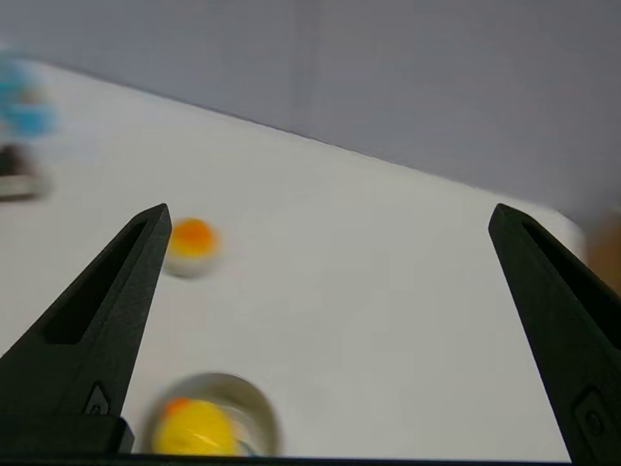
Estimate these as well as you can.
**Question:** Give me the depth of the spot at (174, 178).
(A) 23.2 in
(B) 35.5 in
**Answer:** A

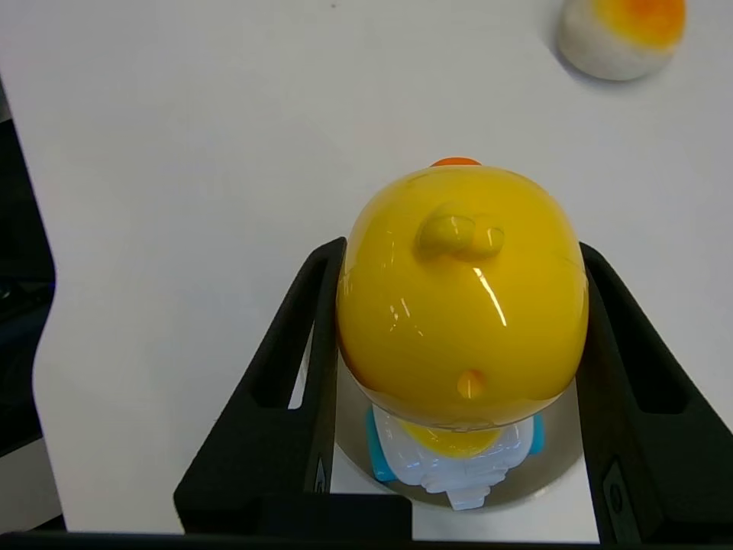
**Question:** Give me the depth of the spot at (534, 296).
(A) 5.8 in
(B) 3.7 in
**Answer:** B

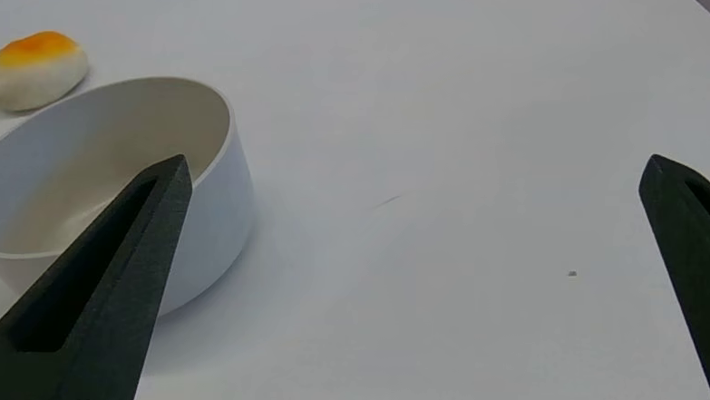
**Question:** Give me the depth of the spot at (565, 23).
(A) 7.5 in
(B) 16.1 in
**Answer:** B

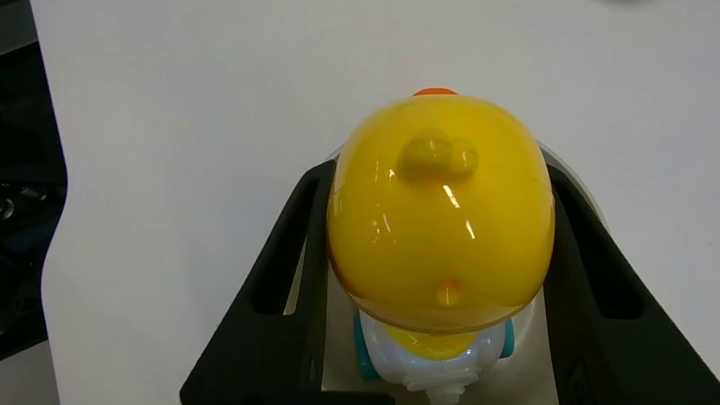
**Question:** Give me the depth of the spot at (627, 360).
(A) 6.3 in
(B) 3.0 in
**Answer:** B

